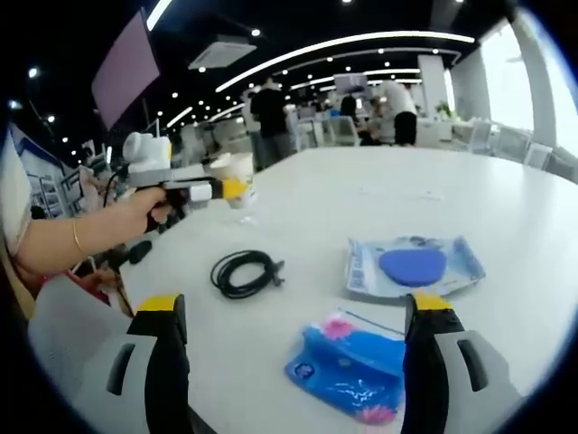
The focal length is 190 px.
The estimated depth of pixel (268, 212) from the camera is 0.5 metres.
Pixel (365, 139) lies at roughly 2.3 metres from the camera.
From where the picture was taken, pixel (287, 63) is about 4.0 metres away.
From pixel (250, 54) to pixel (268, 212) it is 4.2 metres.
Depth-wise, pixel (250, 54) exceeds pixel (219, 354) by 2.8 metres.
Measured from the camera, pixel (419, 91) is 3.8 metres away.
